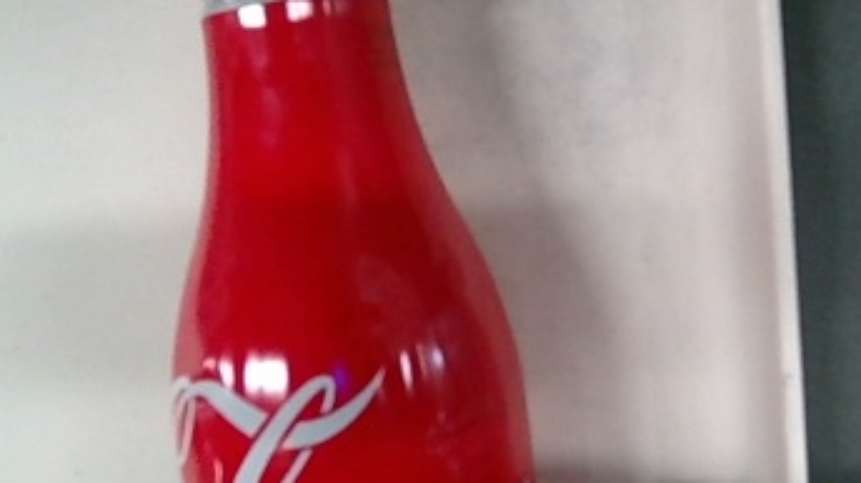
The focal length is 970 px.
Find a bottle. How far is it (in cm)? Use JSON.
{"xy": [351, 406], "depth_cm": 12.6}
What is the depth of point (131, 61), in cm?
18.3
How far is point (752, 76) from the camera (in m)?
0.162
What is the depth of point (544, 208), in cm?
17.1
